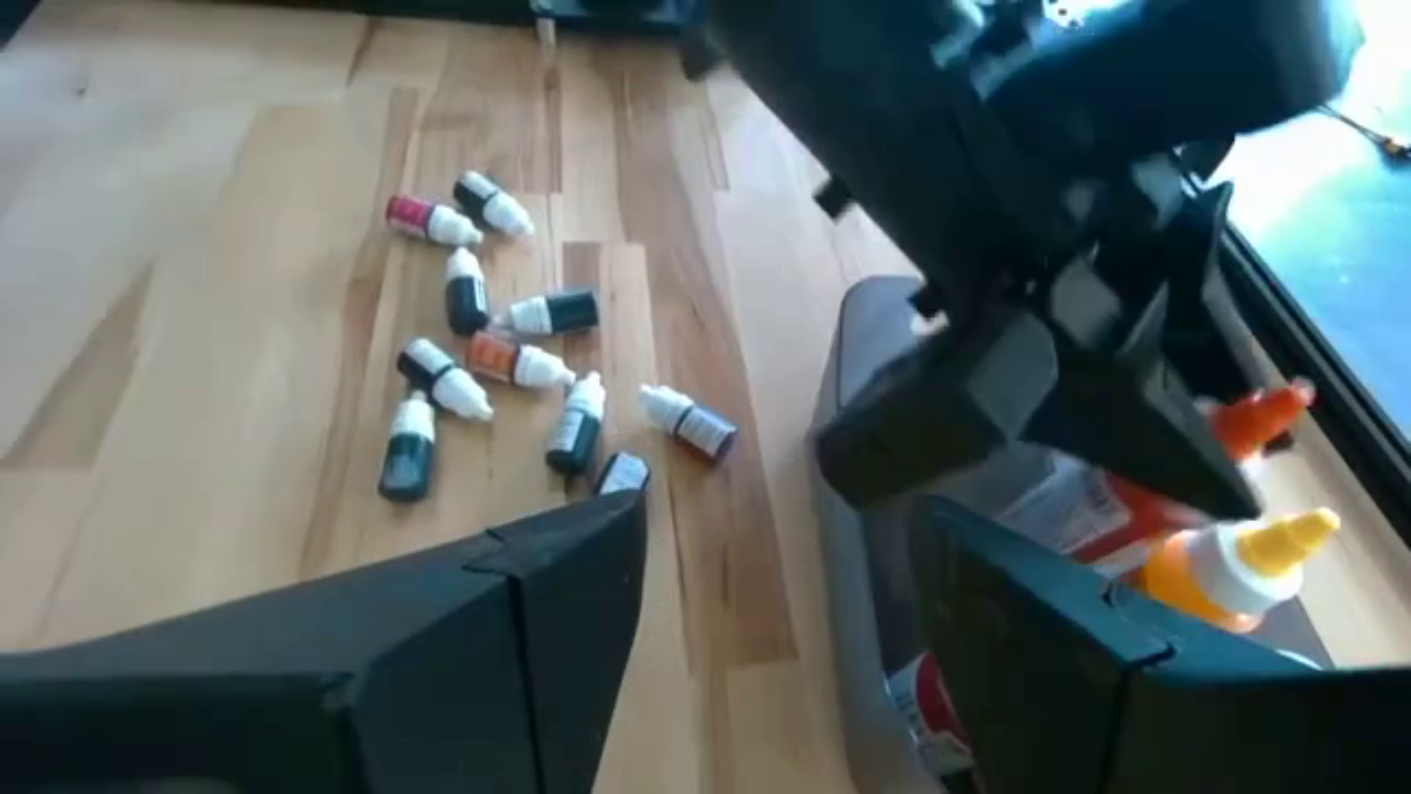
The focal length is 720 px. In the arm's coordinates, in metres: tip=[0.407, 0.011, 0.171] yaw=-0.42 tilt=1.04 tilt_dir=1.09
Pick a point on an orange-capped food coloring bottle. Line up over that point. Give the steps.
Orange-capped food coloring bottle: pixel (1222, 572)
Going straight down, the gripper lands at: (694, 769)
Error right in the picture ≈ 0.149 m
Error up in the picture ≈ 0.038 m
Picture right, in the arm's axes = (cos(yaw), sin(yaw)) = (cos(-0.42), sin(-0.42)) = (0.913, -0.408)
Picture up, in the arm's axes = (-sin(yaw), cos(yaw)) = (0.408, 0.913)
Move = error right × picture right + error up × picture up = 0.149 × (0.913, -0.408) + 0.038 × (0.408, 0.913) = (0.152, -0.026) m
New position = tip + move = (0.407, 0.011) + (0.152, -0.026) = (0.559, -0.015) m
Distance to move = √(0.152² + (-0.026)²) = 0.154 m
Already lined up (within 0.02 m)? 0.154 ≥ 0.02, so no
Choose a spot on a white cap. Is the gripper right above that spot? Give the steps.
White cap: pixel (664, 400)
Going straight down, the gripper lands at: (694, 769)
Error right in the picture ≈ -0.018 m
Error up in the picture ≈ 0.144 m
Picture right, in the arm's axes = (cos(yaw), sin(yaw)) = (cos(-0.42), sin(-0.42)) = (0.913, -0.408)
Picture up, in the arm's axes = (-sin(yaw), cos(yaw)) = (0.408, 0.913)
Move = error right × picture right + error up × picture up = -0.018 × (0.913, -0.408) + 0.144 × (0.408, 0.913) = (0.042, 0.139) m
New position = tip + move = (0.407, 0.011) + (0.042, 0.139) = (0.449, 0.150) m
Distance to move = √(0.042² + 0.139²) = 0.145 m
Lined up (within 0.02 m)? 0.145 ≥ 0.02, so no
